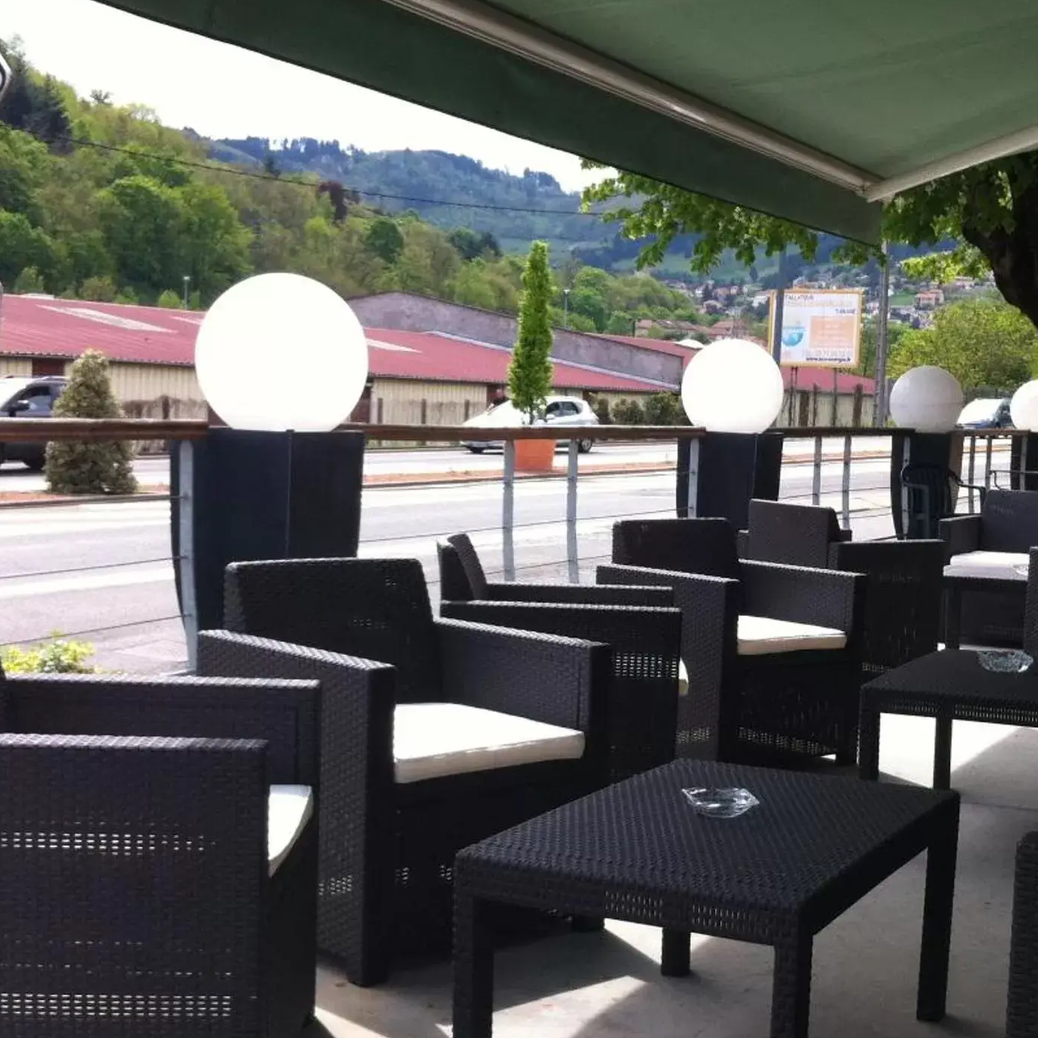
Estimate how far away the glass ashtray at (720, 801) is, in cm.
295.3
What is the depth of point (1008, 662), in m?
4.568
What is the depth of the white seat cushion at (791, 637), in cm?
509.0
